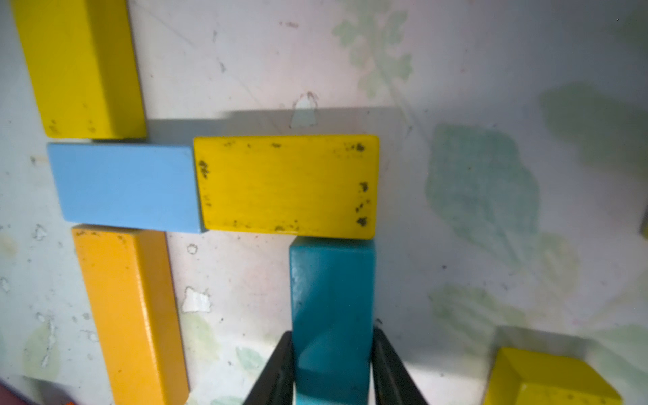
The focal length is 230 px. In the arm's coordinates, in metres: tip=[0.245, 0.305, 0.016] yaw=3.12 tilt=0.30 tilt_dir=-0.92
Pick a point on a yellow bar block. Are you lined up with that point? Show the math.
Yellow bar block: at (75, 34)
Spot straight below the gripper: (326, 337)
Offset right in the picture ~ -0.079 m
Offset up in the picture ~ 0.104 m
Picture right, in the arm's axes = (cos(yaw), sin(yaw)) = (cos(3.12), sin(3.12)) = (-1.000, 0.022)
Picture up, in the arm's axes = (-sin(yaw), cos(yaw)) = (-0.022, -1.000)
Move = offset right * picture right + offset up * picture up = -0.079 * (-1.000, 0.022) + 0.104 * (-0.022, -1.000) = (0.077, -0.106) m
New position = tip + move = (0.245, 0.305) + (0.077, -0.106) = (0.322, 0.199) m
Length of the move = sqrt(0.077**2 + (-0.106)**2) = 0.131 m
Lined up (within 0.02 m)? 0.131 >= 0.02, so no
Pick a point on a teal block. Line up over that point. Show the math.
Teal block: at (331, 265)
Spot straight below the gripper: (326, 337)
Offset right in the picture ~ 0.003 m
Offset up in the picture ~ 0.038 m
Picture right, in the arm's axes = (cos(yaw), sin(yaw)) = (cos(3.12), sin(3.12)) = (-1.000, 0.022)
Picture up, in the arm's axes = (-sin(yaw), cos(yaw)) = (-0.022, -1.000)
Move = offset right * picture right + offset up * picture up = 0.003 * (-1.000, 0.022) + 0.038 * (-0.022, -1.000) = (-0.004, -0.038) m
New position = tip + move = (0.245, 0.305) + (-0.004, -0.038) = (0.241, 0.267) m
Length of the move = sqrt((-0.004)**2 + (-0.038)**2) = 0.038 m
Lined up before moving (within 0.02 m)? 0.038 >= 0.02, so no
